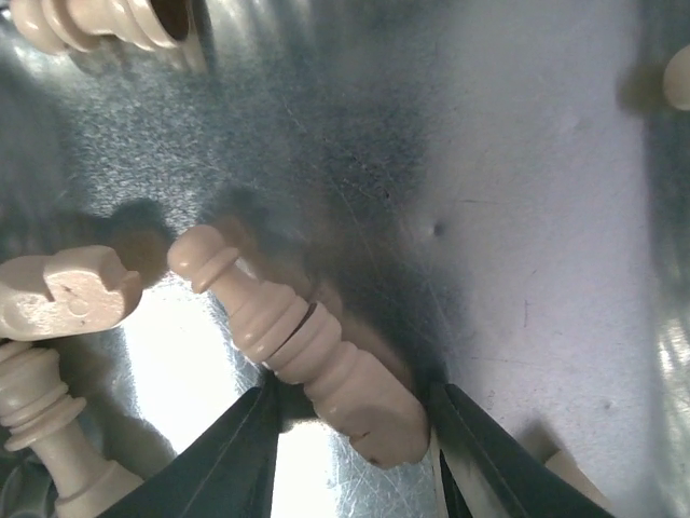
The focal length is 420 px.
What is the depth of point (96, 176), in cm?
8.8
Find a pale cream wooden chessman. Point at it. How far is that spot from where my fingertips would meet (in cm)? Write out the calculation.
Where the fingertips would meet: pixel (352, 407), depth ≈ 9.6 cm
Pale cream wooden chessman: pixel (284, 334), depth ≈ 7.9 cm
Ahead = object depth - fingertip depth = 7.9 - 9.6 = -1.7 cm
Right of the fingertips ≈ -1.3 cm
Down from the fingertips ≈ -1.9 cm
Straight-line distance = √(ahead² + right² + down²) = √((-1.7)² + (-1.3)² + (-1.9)²) = 2.9 cm
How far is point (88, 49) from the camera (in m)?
0.076
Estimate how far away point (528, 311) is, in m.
0.093
